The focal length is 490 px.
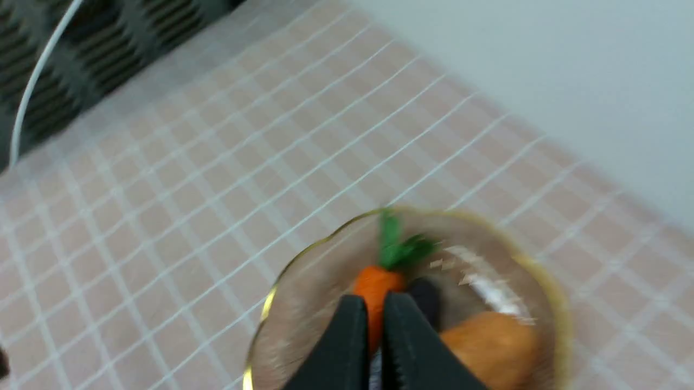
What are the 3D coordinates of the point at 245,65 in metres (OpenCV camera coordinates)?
(-0.158, -0.196, 0.697)

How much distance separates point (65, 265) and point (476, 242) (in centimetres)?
43.5

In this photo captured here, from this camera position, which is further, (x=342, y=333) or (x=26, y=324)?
(x=26, y=324)

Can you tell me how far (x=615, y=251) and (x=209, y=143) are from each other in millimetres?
466

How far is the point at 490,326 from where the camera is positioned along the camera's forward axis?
0.38 metres

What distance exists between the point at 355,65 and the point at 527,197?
0.29 meters

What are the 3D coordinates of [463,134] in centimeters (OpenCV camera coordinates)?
(12.0, -7.9, 55.9)

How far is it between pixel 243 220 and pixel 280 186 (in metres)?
0.06

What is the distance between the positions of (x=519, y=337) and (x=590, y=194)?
18.8 centimetres

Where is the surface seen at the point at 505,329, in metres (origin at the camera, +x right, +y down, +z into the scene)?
(0.113, 0.096, 0.377)

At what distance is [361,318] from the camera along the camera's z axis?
0.10 meters

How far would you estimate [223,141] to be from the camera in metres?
0.61

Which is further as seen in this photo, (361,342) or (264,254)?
(264,254)

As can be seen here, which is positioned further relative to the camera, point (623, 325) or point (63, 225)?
point (63, 225)

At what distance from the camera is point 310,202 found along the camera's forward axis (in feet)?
1.76

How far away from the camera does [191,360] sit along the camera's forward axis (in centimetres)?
45.1

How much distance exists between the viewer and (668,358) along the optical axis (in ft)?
1.27

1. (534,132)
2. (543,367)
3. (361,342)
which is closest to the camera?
(361,342)

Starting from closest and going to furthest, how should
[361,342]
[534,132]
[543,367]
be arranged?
[361,342] < [543,367] < [534,132]

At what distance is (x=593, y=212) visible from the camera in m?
0.47

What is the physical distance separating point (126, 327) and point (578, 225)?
44.8cm

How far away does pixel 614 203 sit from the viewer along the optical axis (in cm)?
47.3

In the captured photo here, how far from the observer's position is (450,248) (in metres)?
0.46
